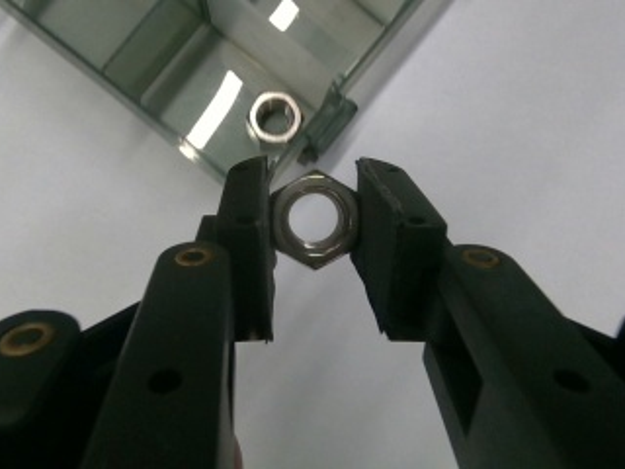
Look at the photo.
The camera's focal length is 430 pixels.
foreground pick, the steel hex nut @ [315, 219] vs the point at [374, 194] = The point at [374, 194].
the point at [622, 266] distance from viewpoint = 20.1 cm.
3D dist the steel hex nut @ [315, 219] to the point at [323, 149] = 3.8 cm.
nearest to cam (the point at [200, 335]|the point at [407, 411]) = The point at [200, 335].
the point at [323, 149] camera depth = 15.4 cm.
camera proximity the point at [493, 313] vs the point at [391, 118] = The point at [493, 313].
